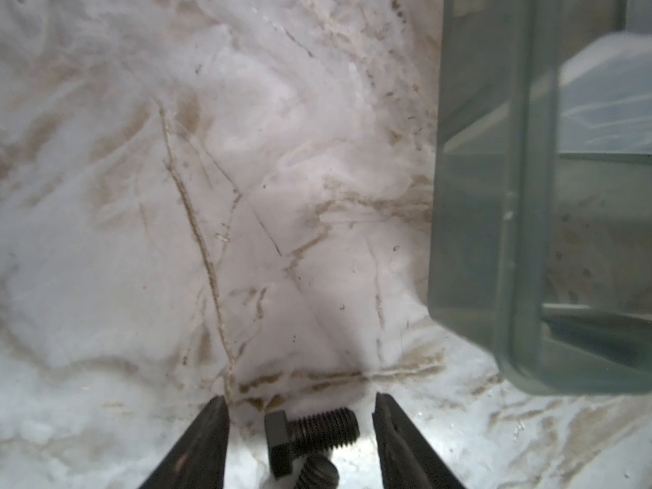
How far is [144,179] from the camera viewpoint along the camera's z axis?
0.308 ft

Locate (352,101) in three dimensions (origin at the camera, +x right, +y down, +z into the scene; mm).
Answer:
(9, -49, 105)

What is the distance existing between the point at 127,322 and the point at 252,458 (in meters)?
0.066

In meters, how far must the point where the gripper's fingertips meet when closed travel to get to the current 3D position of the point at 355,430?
0.019

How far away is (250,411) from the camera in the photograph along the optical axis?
0.325ft

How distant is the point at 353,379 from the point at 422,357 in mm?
28

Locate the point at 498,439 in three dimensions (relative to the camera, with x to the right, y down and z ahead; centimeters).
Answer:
(6.8, 7.3, 11.3)

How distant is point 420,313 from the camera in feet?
0.356

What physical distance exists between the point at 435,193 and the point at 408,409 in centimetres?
7.7

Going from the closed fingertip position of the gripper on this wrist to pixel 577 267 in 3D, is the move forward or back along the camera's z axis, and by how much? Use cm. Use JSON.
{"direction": "forward", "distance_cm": 2.3}

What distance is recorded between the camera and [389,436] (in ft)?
0.258

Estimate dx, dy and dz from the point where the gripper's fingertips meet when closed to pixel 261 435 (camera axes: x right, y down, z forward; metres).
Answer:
(-0.017, 0.014, 0.006)

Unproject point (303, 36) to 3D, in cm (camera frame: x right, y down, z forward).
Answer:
(-0.9, -7.1, 10.2)

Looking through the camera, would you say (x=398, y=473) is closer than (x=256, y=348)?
Yes

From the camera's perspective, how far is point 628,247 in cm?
11.9

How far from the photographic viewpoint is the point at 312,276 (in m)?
0.102

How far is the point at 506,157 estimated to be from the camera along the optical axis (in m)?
0.066

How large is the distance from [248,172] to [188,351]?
0.214 ft

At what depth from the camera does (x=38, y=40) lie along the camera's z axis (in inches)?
3.51

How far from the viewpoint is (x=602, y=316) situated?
0.377 feet

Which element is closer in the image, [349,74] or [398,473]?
[398,473]

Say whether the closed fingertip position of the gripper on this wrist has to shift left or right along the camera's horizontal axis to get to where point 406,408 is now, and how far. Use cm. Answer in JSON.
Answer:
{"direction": "right", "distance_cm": 3.9}

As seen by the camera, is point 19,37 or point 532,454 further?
point 532,454

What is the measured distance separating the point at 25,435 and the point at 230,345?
0.079m

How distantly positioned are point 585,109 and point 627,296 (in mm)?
93
